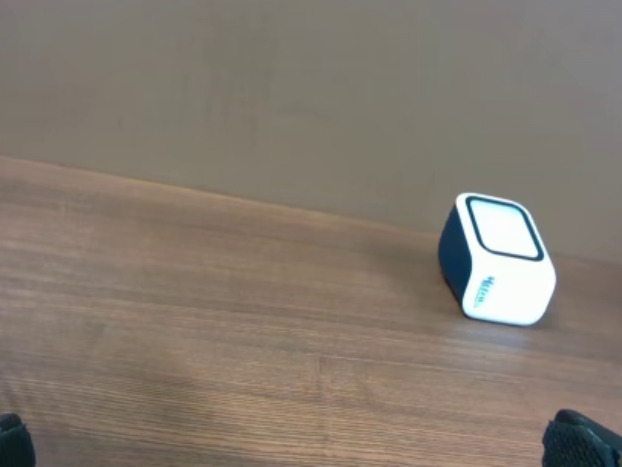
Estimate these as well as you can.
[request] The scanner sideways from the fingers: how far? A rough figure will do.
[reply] 8 inches right
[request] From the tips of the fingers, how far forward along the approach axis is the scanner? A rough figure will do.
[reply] Approx. 14 inches
